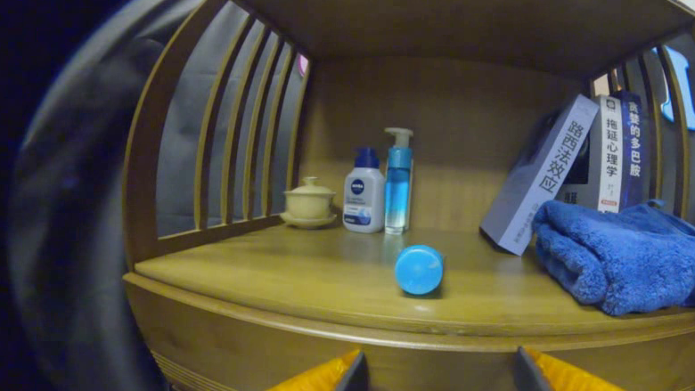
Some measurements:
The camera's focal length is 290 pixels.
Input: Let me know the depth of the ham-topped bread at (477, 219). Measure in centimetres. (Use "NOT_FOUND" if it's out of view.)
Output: NOT_FOUND
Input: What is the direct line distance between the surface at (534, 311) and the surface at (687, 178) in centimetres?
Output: 26.1
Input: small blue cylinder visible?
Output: yes
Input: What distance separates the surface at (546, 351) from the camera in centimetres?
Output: 10.2
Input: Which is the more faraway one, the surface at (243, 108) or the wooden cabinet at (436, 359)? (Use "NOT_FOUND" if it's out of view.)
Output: surface at (243, 108)
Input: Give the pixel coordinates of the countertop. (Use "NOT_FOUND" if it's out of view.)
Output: (312, 279)
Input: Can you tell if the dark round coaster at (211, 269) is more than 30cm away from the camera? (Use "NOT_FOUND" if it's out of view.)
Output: NOT_FOUND
